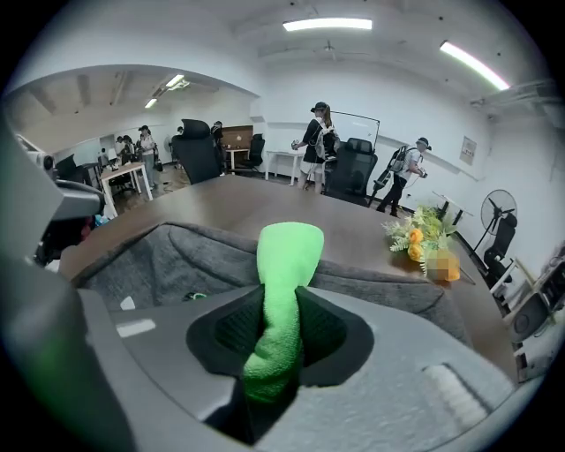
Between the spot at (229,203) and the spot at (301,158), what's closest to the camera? The spot at (229,203).
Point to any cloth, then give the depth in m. (280,291), 0.095m
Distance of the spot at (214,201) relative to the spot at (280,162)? 3.291m.
